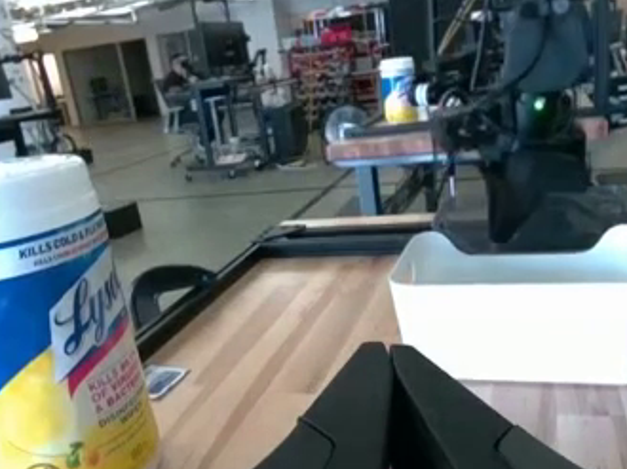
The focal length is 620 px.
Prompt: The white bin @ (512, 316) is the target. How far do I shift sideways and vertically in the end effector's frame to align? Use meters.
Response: right 0.108, then down 0.120

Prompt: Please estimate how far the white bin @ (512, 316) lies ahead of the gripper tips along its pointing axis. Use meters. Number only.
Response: 0.297

